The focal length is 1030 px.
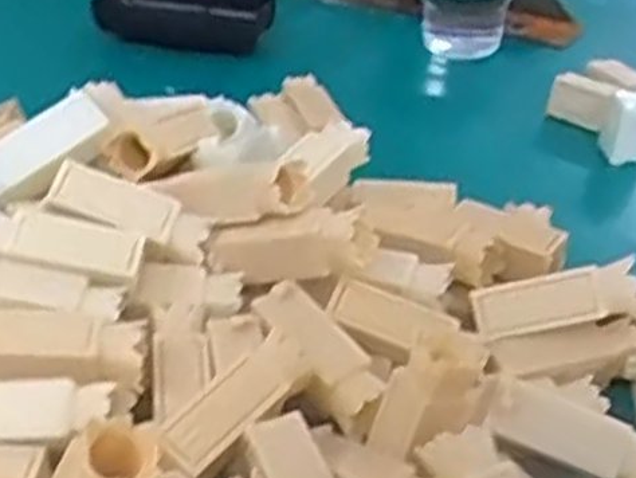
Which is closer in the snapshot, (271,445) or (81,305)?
(271,445)

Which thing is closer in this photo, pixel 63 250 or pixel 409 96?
pixel 63 250

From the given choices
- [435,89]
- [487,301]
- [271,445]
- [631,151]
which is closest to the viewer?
[271,445]

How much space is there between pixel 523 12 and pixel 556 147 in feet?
0.45

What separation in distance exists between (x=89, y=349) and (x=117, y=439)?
2.64 inches

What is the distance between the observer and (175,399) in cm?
34.3

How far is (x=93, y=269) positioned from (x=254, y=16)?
0.32 m

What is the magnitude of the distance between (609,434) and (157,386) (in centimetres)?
15.0

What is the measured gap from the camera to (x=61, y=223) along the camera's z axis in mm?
373

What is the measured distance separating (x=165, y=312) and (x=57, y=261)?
0.04 metres

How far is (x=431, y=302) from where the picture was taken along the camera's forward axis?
1.272ft

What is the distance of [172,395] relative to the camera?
0.34 meters

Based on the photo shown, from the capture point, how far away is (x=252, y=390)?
1.079 feet

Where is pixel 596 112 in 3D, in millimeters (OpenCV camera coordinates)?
(145, -66, 550)

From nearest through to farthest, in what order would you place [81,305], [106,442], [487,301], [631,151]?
[106,442], [81,305], [487,301], [631,151]

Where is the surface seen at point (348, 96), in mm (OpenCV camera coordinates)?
(18, -86, 631)

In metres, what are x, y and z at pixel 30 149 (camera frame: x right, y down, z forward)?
(-0.111, -0.034, 0.398)

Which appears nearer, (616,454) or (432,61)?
(616,454)

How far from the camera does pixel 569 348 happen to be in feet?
1.27

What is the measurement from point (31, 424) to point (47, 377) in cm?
1.6

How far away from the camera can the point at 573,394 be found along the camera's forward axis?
37.2 cm

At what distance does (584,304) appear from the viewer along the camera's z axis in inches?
15.26

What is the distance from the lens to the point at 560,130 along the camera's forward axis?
56.6 cm
